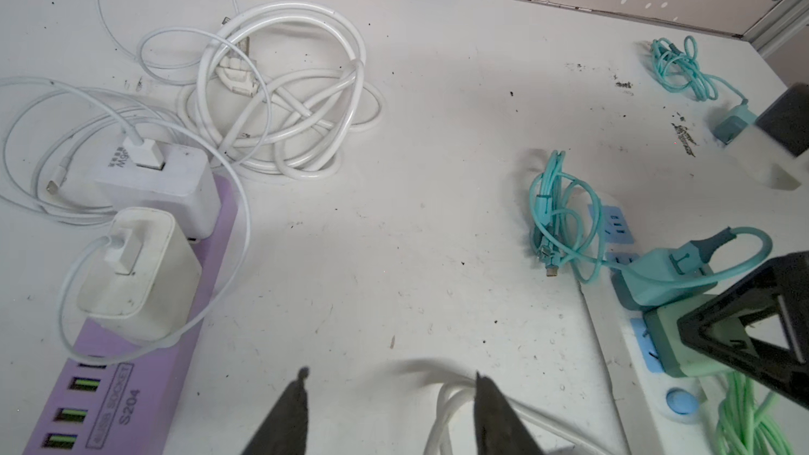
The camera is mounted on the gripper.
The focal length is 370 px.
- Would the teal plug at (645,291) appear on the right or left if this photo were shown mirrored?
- left
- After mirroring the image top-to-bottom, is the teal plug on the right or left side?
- right
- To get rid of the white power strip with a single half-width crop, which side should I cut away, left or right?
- right
